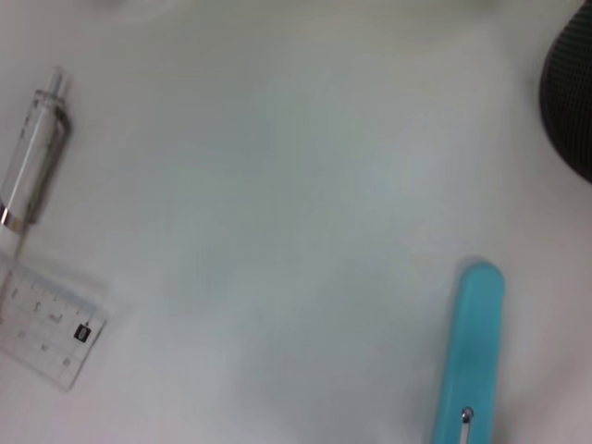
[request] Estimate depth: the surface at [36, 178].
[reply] 20.8 cm
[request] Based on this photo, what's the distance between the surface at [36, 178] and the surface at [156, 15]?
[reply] 7.8 cm
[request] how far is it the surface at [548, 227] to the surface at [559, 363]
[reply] 4.7 cm
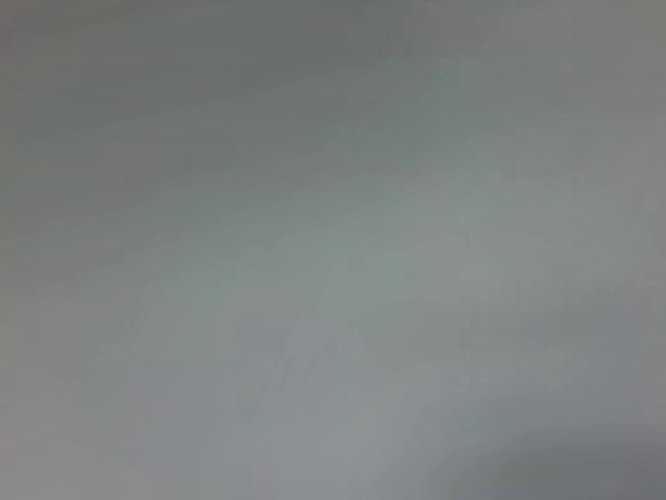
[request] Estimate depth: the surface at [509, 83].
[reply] 22.1 cm
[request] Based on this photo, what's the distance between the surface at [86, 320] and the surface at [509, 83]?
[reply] 10.3 cm
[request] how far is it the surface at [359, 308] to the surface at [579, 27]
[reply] 7.5 cm
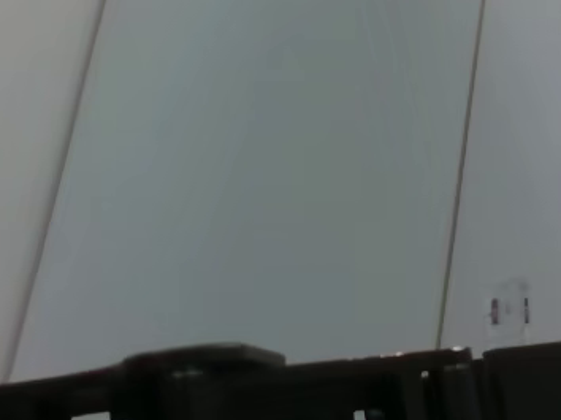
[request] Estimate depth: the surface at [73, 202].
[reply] 82.7 cm
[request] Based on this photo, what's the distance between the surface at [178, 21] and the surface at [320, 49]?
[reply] 17.4 cm
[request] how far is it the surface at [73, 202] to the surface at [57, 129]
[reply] 6.8 cm
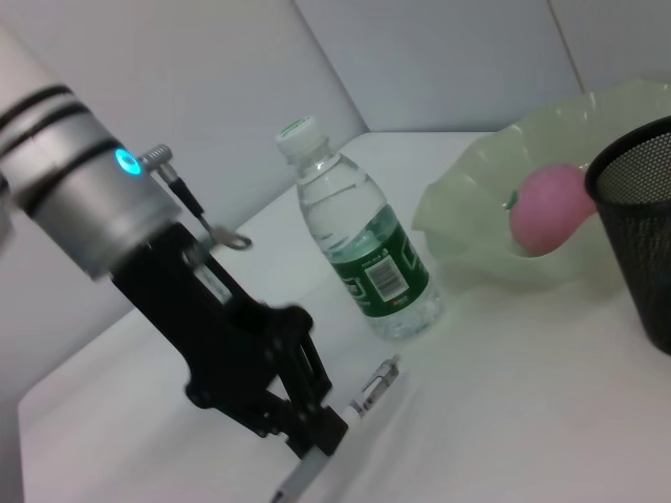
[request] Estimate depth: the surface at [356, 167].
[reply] 44.2 cm
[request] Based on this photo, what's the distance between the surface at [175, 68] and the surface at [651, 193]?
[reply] 65.2 cm
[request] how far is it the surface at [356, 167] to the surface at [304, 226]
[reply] 33.3 cm
